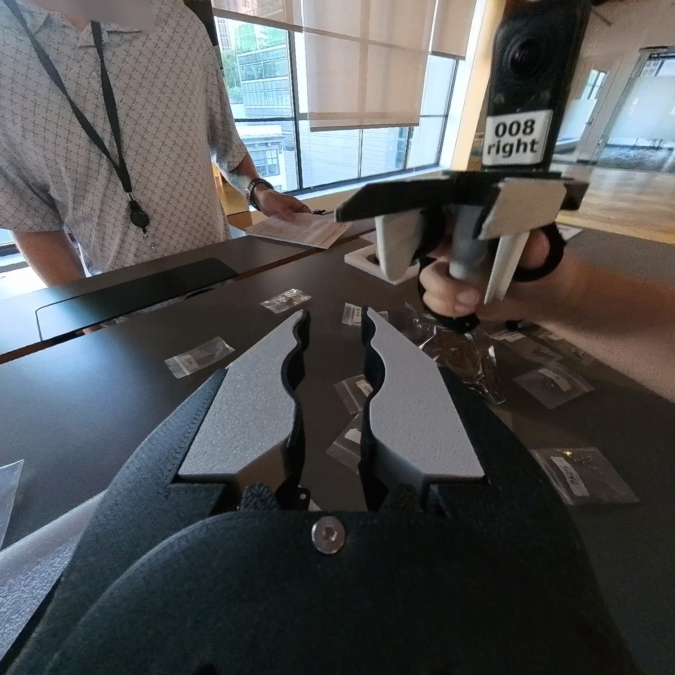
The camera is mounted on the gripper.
farther target (point (x=398, y=68), point (x=630, y=481)): point (x=398, y=68)
distant one of point (x=525, y=471), point (x=365, y=154): point (x=365, y=154)
point (x=401, y=100) camera distance: 4.28 metres
real distance point (x=398, y=68) to point (x=630, y=481): 5.46 metres
